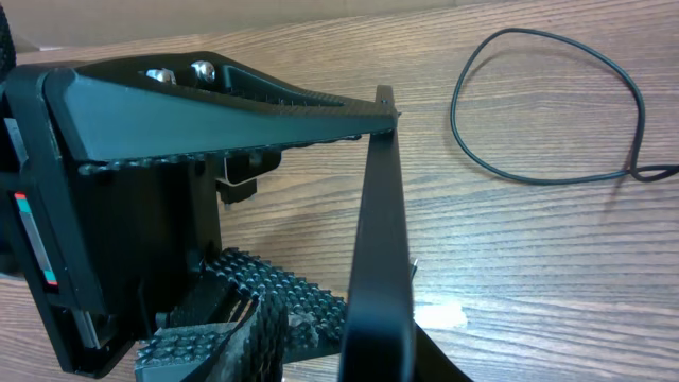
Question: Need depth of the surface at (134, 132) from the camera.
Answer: 0.077 m or so.

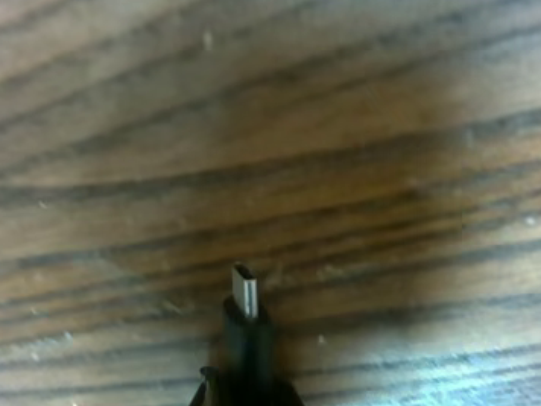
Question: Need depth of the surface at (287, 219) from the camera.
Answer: 0.086 m or so.

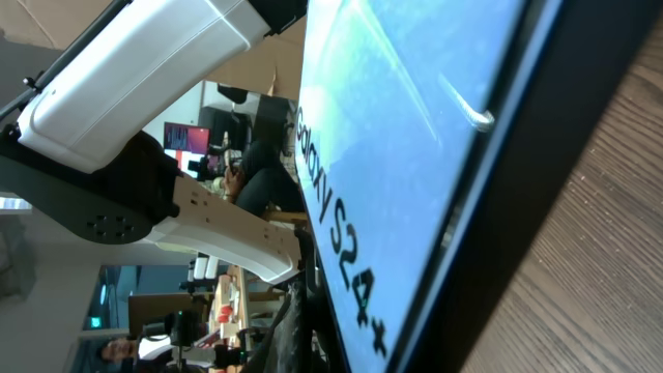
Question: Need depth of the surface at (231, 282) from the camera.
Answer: 1.788 m or so.

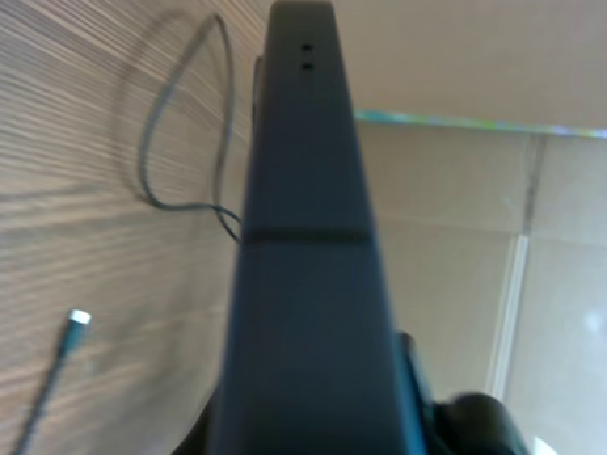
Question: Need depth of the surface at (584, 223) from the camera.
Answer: 0.901 m or so.

